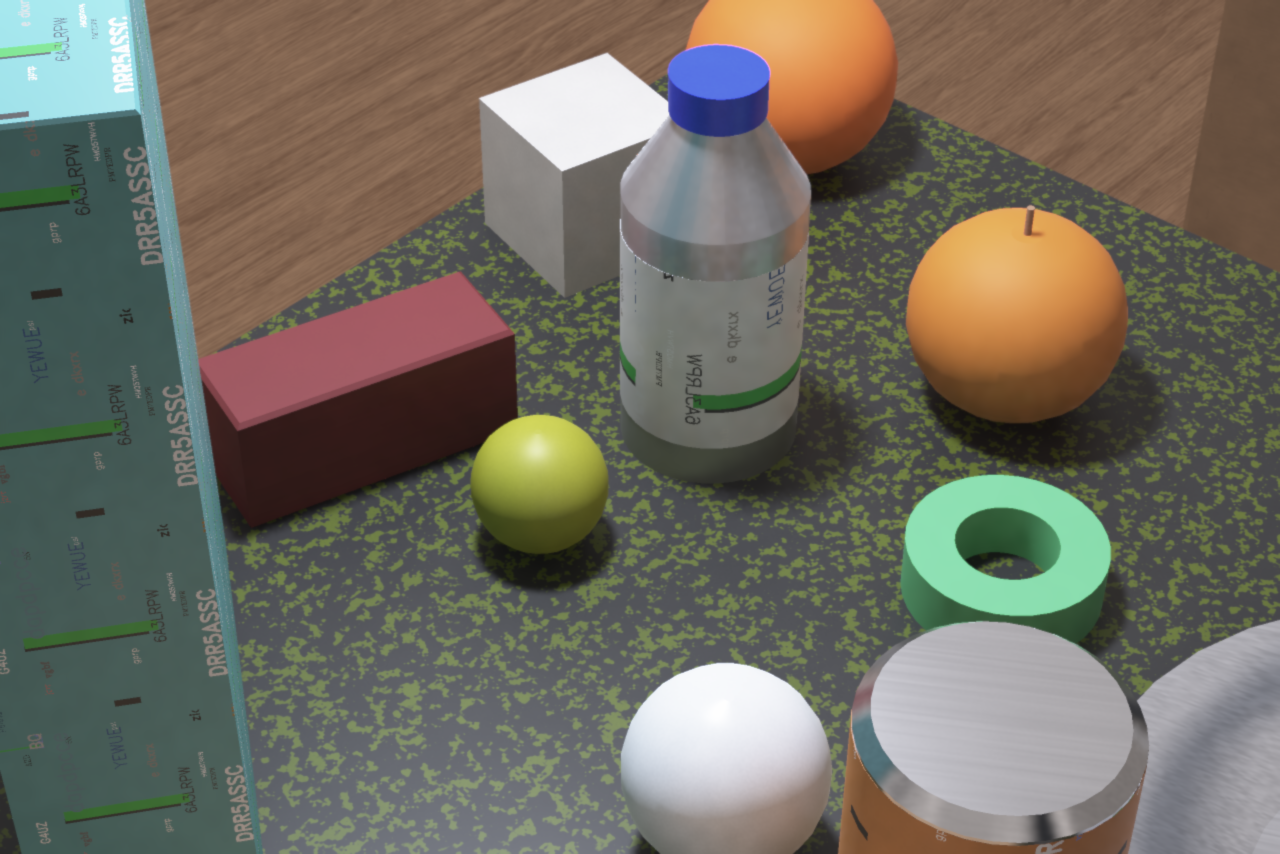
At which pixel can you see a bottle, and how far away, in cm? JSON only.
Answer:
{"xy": [712, 277], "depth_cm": 71.3}

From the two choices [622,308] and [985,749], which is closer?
[985,749]

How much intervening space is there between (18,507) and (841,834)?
204 millimetres

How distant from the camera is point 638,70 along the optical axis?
104.13 inches

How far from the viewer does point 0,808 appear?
26.11 inches

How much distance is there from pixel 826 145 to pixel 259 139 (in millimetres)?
1750

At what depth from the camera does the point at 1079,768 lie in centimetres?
51.5

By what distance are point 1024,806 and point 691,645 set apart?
0.709ft

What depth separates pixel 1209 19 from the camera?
273.3 cm

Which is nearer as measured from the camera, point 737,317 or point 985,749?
point 985,749

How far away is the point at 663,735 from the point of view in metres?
0.618

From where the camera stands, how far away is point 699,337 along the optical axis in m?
0.729

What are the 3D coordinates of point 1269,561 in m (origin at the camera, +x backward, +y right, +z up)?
(-0.741, 0.196, -0.042)

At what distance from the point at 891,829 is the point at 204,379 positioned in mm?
309

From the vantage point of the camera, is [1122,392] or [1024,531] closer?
[1024,531]

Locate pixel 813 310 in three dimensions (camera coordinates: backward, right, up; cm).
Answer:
(-83.7, 6.1, 4.1)

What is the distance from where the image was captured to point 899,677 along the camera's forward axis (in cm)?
53.6

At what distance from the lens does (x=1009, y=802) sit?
50.8 cm
